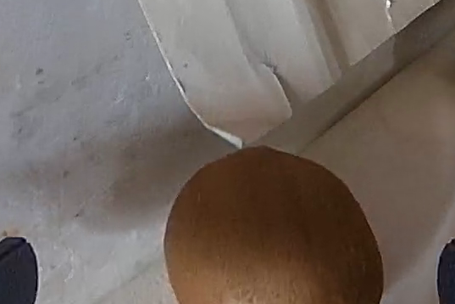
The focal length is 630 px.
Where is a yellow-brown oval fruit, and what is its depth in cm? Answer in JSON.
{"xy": [271, 247], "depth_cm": 14.5}
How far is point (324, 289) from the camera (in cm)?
14.3
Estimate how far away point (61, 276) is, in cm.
17.3
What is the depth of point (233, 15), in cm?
16.4
